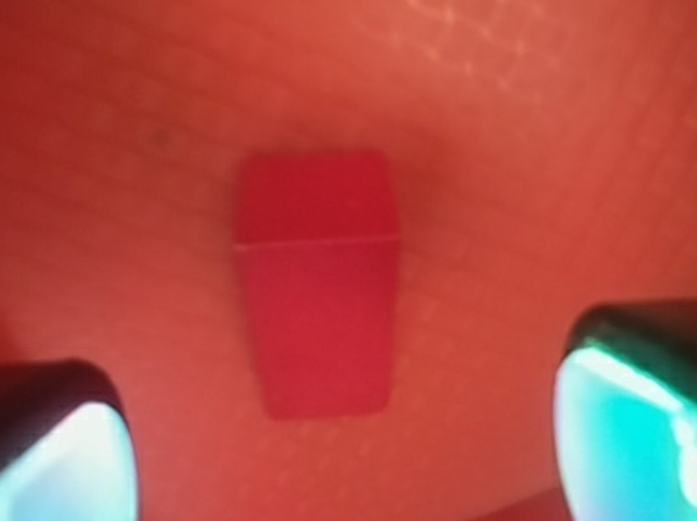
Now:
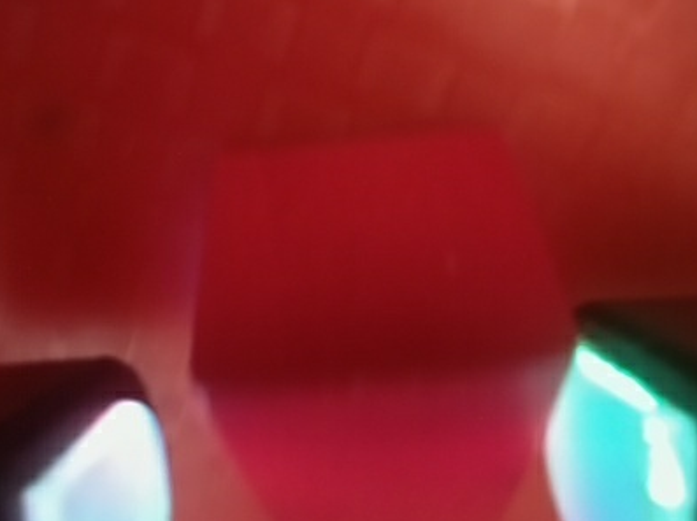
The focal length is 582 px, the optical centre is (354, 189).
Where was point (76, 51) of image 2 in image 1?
[177, 103]
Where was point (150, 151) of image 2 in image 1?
[208, 156]
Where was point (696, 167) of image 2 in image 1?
[497, 182]
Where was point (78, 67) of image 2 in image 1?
[177, 111]
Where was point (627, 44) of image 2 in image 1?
[455, 116]
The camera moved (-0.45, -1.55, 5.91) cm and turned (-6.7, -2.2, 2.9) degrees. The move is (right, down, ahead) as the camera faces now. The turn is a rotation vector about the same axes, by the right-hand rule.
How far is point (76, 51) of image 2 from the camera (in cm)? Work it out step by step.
Match in image 1: (177, 103)
Lens distortion: small
Without the rotation = (177, 103) rotated by (6.7, 2.2, -2.9) degrees = (191, 42)
Shift in x = 191 - 76 = 115 px
Pixels from centre = 191 - 354 = -163 px
Depth = (focal length * move right - pixels from centre * move ahead) / shift = (582 * (-0.45) - (-163) * 5.91) / 115 = (-261.9 - (-963.33)) / 115 = 701.43 / 115 = 6.1 cm
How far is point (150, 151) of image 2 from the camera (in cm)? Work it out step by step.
Match in image 1: (208, 156)
Lens distortion: small
Without the rotation = (208, 156) rotated by (6.7, 2.2, -2.9) degrees = (227, 95)
Shift in x = 227 - 150 = 77 px
Pixels from centre = 227 - 354 = -127 px
Depth = (focal length * move right - pixels from centre * move ahead) / shift = (582 * (-0.45) - (-127) * 5.91) / 77 = (-261.9 - (-750.57)) / 77 = 488.67 / 77 = 6.3 cm
